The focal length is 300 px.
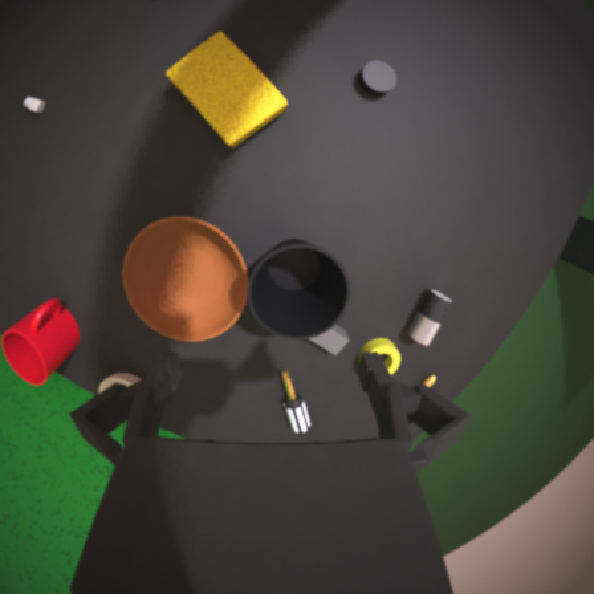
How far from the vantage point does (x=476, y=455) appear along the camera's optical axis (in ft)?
5.55

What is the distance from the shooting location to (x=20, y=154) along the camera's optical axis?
0.23 meters

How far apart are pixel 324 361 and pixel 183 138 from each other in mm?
311

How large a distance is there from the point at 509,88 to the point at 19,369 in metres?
0.74

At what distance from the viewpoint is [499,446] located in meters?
1.69

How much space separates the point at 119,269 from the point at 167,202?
0.10 metres

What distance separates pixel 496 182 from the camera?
295mm

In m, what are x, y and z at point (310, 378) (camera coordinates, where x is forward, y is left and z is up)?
(0.386, -0.019, -0.108)

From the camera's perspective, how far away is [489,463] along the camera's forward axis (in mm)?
1780

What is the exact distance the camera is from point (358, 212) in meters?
0.30

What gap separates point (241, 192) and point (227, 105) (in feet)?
0.30

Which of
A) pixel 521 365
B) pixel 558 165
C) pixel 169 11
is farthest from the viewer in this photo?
pixel 521 365

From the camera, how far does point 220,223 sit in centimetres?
30.0

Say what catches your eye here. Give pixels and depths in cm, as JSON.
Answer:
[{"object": "block", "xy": [332, 340], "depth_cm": 33.7}, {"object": "bowl", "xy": [184, 279], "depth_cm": 31.7}, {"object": "sponge", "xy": [227, 89], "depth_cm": 21.9}, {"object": "cup", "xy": [298, 291], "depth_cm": 33.0}, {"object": "screwdriver", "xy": [295, 406], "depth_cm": 37.2}, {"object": "cap", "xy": [377, 77], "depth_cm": 23.3}]

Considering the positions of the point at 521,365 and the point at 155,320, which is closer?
the point at 155,320

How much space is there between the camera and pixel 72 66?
202mm

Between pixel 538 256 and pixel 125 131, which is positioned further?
pixel 538 256

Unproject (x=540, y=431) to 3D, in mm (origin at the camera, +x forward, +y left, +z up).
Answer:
(1718, -2064, -1074)
